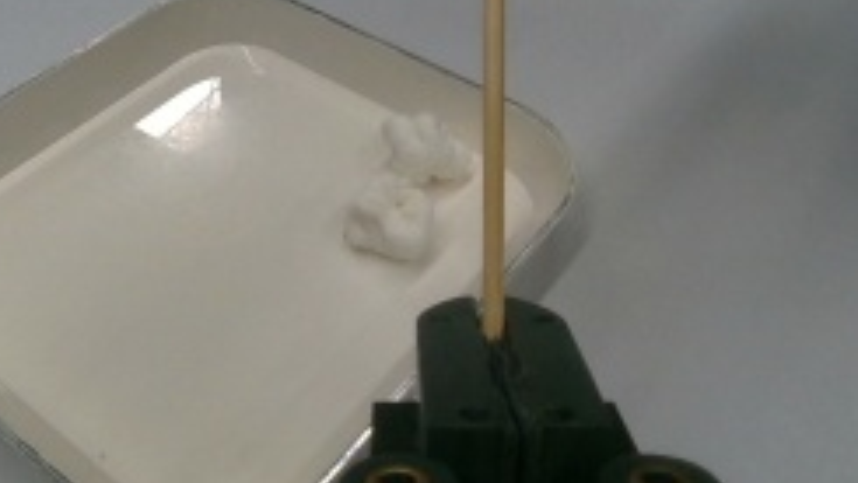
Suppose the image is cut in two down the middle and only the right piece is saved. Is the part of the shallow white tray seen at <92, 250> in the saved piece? no
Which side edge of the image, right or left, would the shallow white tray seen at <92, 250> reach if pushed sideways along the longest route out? right
